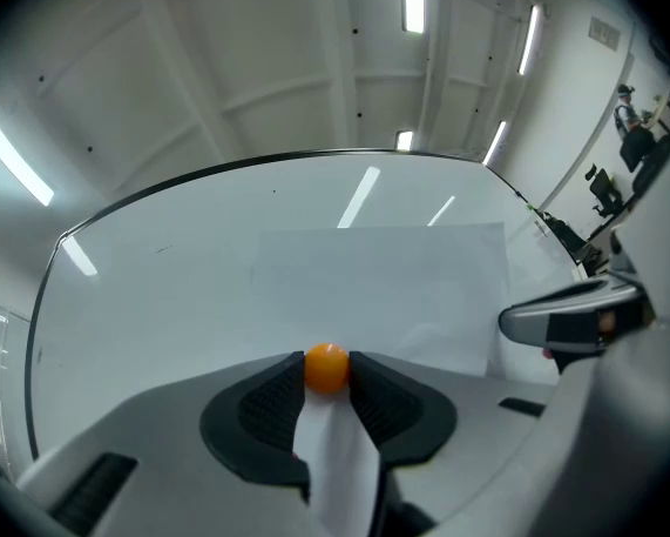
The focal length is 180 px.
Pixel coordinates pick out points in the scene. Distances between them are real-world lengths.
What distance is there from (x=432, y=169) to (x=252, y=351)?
42.3 centimetres

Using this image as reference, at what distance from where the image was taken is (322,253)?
0.153 m

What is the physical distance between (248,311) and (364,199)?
17.9 centimetres

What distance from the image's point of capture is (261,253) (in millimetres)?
145

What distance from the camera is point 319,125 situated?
80.75 inches

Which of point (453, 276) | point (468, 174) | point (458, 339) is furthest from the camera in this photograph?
point (468, 174)

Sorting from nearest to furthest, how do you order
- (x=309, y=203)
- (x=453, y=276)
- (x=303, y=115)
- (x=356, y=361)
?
(x=356, y=361) → (x=453, y=276) → (x=309, y=203) → (x=303, y=115)

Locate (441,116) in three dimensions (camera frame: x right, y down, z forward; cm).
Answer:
(192.6, -267.0, 229.1)

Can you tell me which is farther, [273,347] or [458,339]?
[458,339]

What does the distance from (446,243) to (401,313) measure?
4.43 inches

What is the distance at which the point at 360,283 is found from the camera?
14.1cm

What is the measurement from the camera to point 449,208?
0.231 metres

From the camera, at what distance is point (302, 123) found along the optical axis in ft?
6.424

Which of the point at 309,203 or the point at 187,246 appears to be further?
the point at 309,203

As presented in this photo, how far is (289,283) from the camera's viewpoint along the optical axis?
13.3 cm

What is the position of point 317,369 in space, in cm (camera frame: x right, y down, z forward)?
(-1.0, 6.1, 9.9)

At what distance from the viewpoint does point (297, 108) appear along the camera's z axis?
175.6 centimetres

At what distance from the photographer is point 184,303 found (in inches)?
4.35

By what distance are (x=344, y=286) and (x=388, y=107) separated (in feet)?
10.617

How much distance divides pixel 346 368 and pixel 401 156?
0.404m

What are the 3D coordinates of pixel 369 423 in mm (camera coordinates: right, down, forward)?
(19, 82, 76)

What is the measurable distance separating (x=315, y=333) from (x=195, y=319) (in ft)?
0.292

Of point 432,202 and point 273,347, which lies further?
point 432,202
